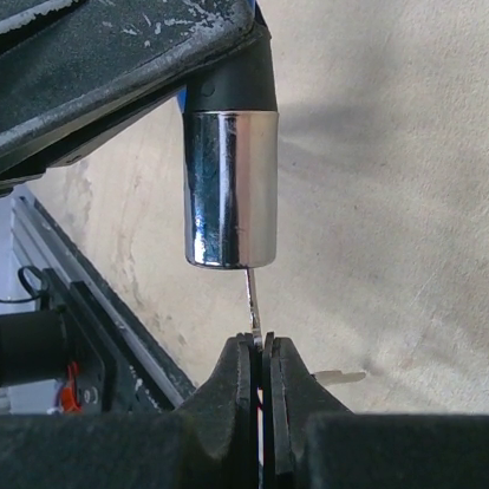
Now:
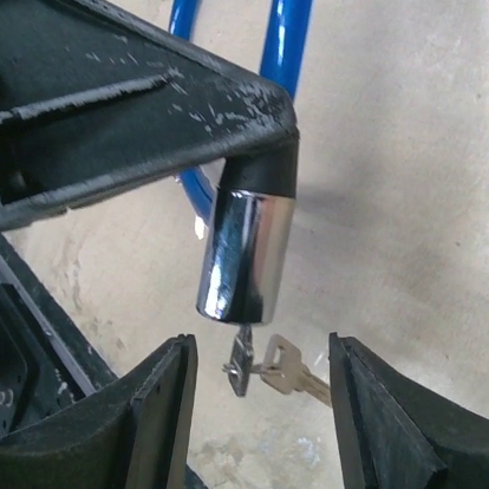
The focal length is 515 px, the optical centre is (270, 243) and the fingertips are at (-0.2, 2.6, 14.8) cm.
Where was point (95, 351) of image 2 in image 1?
[161, 346]
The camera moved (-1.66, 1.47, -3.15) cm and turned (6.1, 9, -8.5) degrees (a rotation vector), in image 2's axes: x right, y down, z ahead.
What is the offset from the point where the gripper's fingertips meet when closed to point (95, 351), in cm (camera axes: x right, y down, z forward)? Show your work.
Match in image 1: (161, 346)
Lens distortion: small
Corrected for the turn = (161, 346) rotated by (-6.1, -9, 8.5) degrees = (49, 386)
Disparity in x = 49 - 95 = -46 px
Pixels from centre = 49 - 270 = -221 px
Depth = (focal length * move right - pixels from centre * move ahead) / disparity = (515 * (-1.66) - (-221) * (-3.15)) / (-46) = (-854.9 - 696.15) / (-46) = -1551.05 / (-46) = 33.7 cm
Right of the camera: about -11.6 cm
Down from the camera: about 7.1 cm
Offset = (right, down, depth) - fingertips = (-11.6, 7.1, 33.7) - (-0.2, 2.6, 14.8) = (-11.4, 4.5, 18.9) cm
Between the fingers? no
